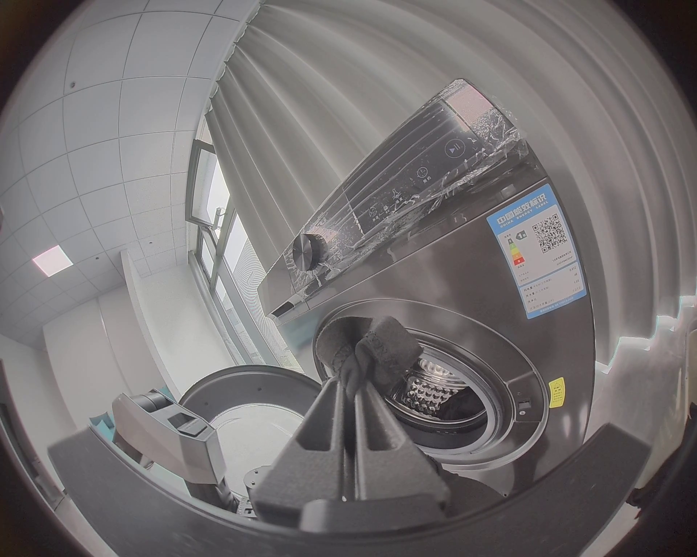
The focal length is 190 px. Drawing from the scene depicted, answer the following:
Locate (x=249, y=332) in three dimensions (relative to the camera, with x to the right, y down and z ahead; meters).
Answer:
(-1.417, 0.771, 2.463)

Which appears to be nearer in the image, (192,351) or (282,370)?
(282,370)

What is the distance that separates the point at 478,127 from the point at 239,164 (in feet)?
4.558

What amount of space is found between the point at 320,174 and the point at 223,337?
3525 millimetres

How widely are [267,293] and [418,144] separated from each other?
1.429 feet

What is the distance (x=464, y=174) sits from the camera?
13.4cm

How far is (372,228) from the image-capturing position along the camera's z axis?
20.6cm

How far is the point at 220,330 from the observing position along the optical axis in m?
3.030

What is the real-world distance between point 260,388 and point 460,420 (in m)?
0.454

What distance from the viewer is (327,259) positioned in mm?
267

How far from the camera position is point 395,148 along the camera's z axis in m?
0.170

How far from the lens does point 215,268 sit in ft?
8.340

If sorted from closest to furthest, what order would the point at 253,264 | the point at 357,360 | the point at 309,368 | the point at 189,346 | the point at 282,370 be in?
1. the point at 357,360
2. the point at 282,370
3. the point at 309,368
4. the point at 253,264
5. the point at 189,346

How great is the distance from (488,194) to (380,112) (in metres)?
0.633

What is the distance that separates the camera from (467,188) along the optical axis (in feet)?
0.463

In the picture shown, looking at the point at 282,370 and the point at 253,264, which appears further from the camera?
the point at 253,264

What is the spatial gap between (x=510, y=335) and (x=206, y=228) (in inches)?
133.10

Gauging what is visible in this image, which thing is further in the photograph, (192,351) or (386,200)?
(192,351)

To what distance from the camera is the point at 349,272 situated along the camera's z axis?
10.14 inches

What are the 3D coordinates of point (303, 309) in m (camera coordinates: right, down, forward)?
(-0.089, 0.062, 0.365)

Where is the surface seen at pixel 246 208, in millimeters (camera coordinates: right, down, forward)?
(-673, -462, 1103)

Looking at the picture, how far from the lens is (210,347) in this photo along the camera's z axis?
114.25 inches

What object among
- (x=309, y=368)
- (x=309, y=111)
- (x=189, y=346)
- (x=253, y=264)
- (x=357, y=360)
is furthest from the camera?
(x=189, y=346)
